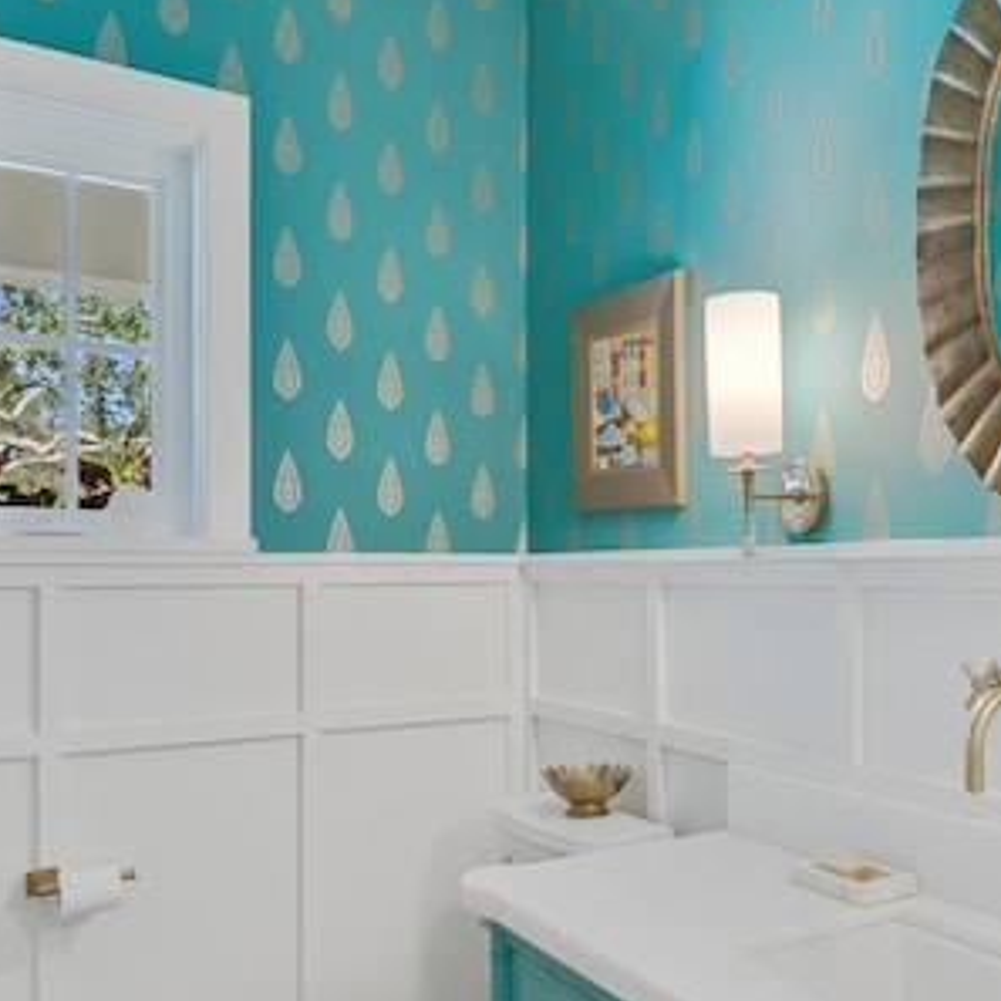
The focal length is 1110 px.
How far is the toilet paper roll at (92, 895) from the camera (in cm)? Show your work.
Endpoints: (57, 895), (135, 882)
Real size ≈ 14.6 cm
Size in pixels = √((135 - 57)² + (895 - 882)²) = 79 px
Depth = focal length · real size / size in pixels = 1110 · 14.6 / 79 = 205.1 cm
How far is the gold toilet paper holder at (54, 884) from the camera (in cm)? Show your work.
Endpoints: (23, 885), (136, 867)
Real size ≈ 20.6 cm
Size in pixels = √((136 - 23)² + (885 - 867)²) = 114 px
Depth = focal length · real size / size in pixels = 1110 · 20.6 / 114 = 200.6 cm
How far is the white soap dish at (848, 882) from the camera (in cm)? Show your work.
Endpoints: (794, 875), (918, 890)
Real size ≈ 17.1 cm
Size in pixels = √((918 - 794)² + (890 - 875)²) = 125 px
Depth = focal length · real size / size in pixels = 1110 · 17.1 / 125 = 151.8 cm
